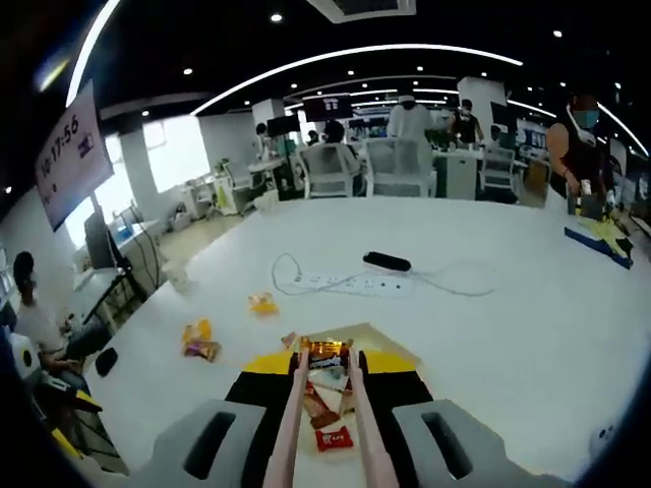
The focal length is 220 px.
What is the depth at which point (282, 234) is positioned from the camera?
0.751m

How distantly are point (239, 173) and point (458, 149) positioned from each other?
11.752ft

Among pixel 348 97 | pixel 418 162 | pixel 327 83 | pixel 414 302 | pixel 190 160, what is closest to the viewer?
pixel 414 302

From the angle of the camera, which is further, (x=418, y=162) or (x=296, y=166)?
(x=296, y=166)

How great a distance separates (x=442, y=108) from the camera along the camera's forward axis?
4.317m

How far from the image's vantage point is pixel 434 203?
2.617 ft

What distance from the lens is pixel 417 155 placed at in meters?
1.350

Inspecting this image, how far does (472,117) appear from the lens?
256.5 centimetres

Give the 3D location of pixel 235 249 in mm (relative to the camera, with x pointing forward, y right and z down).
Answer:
(716, -335, -6)

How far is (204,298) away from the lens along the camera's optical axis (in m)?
0.494

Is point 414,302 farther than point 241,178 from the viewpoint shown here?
No

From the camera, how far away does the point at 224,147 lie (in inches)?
196.96

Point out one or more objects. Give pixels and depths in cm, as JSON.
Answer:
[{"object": "orange-brown snack packet", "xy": [329, 355], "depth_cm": 11.7}]

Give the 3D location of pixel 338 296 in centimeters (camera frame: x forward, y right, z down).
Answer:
(44.1, 1.8, 9.4)

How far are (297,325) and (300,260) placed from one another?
229mm

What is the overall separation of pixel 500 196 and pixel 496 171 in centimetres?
33.0

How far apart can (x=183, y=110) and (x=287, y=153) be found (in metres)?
3.284

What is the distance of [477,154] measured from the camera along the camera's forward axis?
213.0 centimetres
